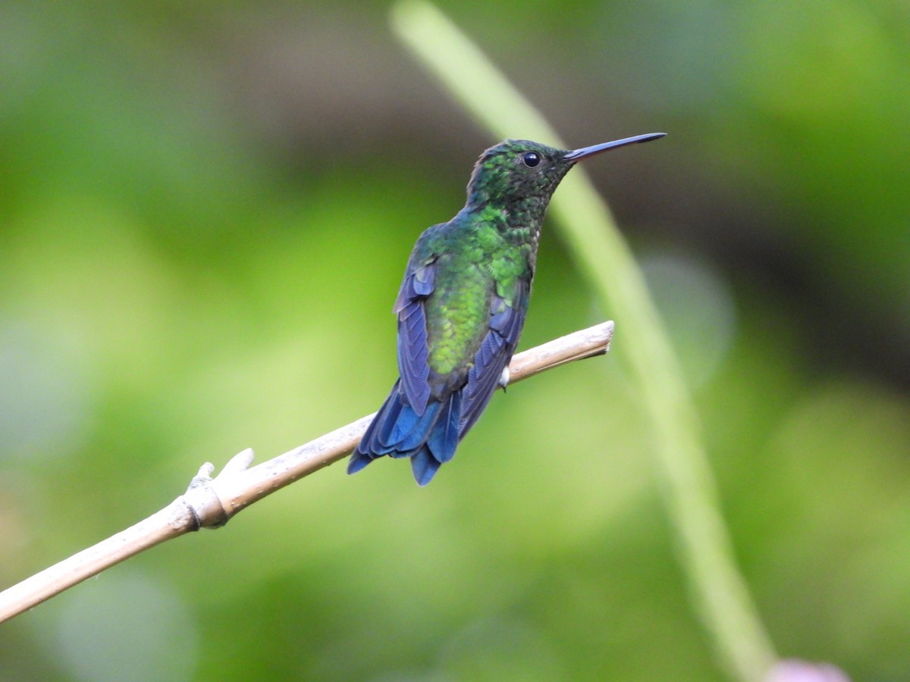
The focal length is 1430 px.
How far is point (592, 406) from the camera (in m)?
0.332
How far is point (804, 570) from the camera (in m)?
0.315
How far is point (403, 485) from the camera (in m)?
0.315
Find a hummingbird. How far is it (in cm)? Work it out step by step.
Position in the image: (468, 305)
Opposite edges: (396, 458), (538, 144)
Size in the image = √((538 - 396)² + (458 - 144)²) = 345 px
Actual size ≈ 6.2 cm
Depth = focal length · actual size / size in the image = 1430 · 6.2 / 345 = 25.7 cm
